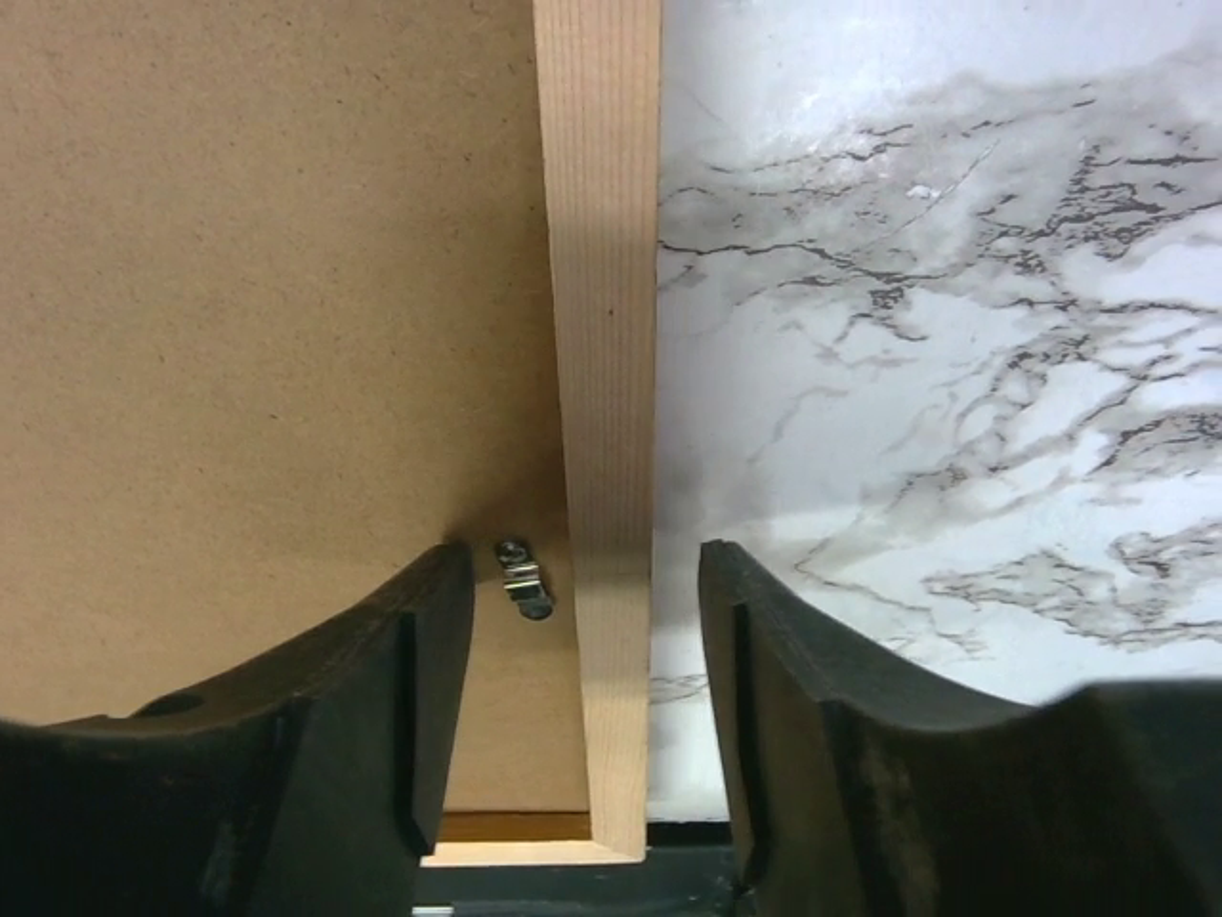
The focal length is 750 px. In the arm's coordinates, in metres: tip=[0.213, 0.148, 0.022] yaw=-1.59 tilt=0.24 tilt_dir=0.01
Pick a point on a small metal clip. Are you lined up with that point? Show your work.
Small metal clip: at (524, 577)
Spot straight below the gripper: (585, 561)
Error right in the image: about -0.014 m
Error up in the image: about -0.013 m
Image right, in the arm's axes = (cos(yaw), sin(yaw)) = (cos(-1.59), sin(-1.59)) = (-0.019, -1.000)
Image up, in the arm's axes = (-sin(yaw), cos(yaw)) = (1.000, -0.019)
Move = error right * image right + error up * image up = -0.014 * (-0.019, -1.000) + (-0.013) * (1.000, -0.019) = (-0.013, 0.014) m
New position = tip + move = (0.213, 0.148) + (-0.013, 0.014) = (0.200, 0.162) m
Length of the move = sqrt((-0.013)^2 + 0.014^2) = 0.019 m
Lined up (within 0.02 m)? 0.019 < 0.02, so yes
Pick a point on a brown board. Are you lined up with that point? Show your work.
Brown board: at (277, 344)
Spot straight below the gripper: (585, 561)
Error right in the image: about -0.053 m
Error up in the image: about 0.044 m
Image right, in the arm's axes = (cos(yaw), sin(yaw)) = (cos(-1.59), sin(-1.59)) = (-0.019, -1.000)
Image up, in the arm's axes = (-sin(yaw), cos(yaw)) = (1.000, -0.019)
Move = error right * image right + error up * image up = -0.053 * (-0.019, -1.000) + 0.044 * (1.000, -0.019) = (0.045, 0.052) m
New position = tip + move = (0.213, 0.148) + (0.045, 0.052) = (0.258, 0.200) m
Length of the move = sqrt(0.045^2 + 0.052^2) = 0.069 m
Lined up (within 0.02 m)? 0.069 >= 0.02, so no
